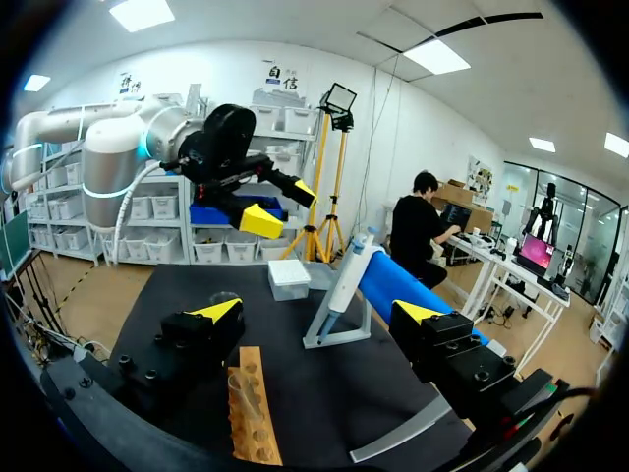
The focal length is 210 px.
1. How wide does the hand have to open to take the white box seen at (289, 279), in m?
0.114 m
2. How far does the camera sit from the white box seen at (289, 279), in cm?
56.6 cm
